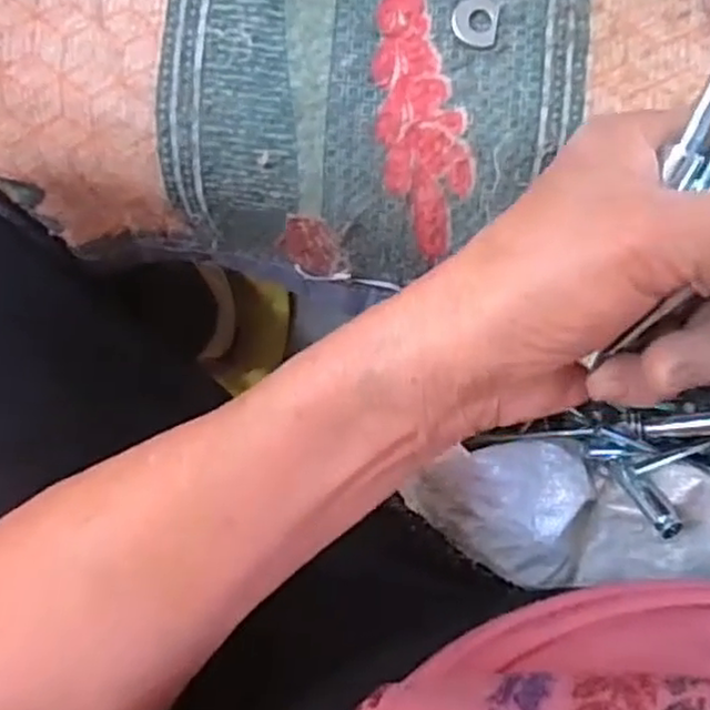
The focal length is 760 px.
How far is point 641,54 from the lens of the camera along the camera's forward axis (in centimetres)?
23.8

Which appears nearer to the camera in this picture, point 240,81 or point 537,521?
point 240,81

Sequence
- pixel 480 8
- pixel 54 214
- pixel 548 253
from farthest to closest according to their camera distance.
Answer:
pixel 54 214 → pixel 480 8 → pixel 548 253

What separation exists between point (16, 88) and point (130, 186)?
4.8 cm

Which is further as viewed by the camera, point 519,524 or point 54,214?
point 519,524

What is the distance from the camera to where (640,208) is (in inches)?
7.50

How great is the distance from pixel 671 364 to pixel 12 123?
8.72 inches

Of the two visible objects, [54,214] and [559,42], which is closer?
[559,42]

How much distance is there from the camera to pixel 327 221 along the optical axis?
0.26 metres

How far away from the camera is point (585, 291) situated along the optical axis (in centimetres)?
19.3

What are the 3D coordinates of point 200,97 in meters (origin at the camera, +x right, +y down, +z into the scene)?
(-0.051, -0.085, 0.243)

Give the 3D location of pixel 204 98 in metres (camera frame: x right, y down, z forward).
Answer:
(-0.050, -0.085, 0.243)

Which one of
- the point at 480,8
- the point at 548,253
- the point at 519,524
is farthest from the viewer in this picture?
the point at 519,524

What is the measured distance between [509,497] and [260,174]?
0.19 metres

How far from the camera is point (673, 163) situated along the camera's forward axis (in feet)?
0.67

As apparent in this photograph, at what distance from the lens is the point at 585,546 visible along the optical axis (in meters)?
0.42

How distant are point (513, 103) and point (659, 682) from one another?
19.7 cm

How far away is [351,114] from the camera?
24.3 centimetres

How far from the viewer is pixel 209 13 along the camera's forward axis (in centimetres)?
23.9

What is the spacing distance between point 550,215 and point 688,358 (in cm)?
5.6

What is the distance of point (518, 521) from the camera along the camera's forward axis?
0.37m

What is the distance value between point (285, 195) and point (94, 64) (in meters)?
0.08

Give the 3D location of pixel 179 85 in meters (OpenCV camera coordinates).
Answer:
(-0.058, -0.089, 0.241)
